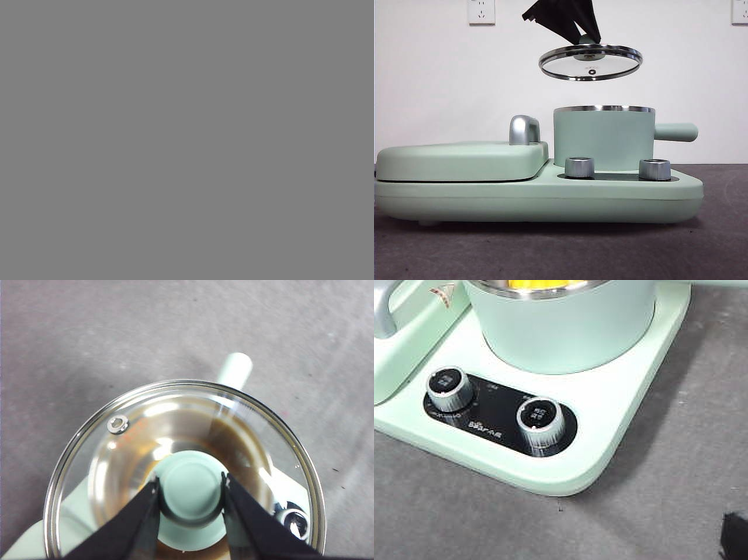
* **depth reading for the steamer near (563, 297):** 0.332 meters
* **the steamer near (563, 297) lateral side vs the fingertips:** right
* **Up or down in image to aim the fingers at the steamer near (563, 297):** up
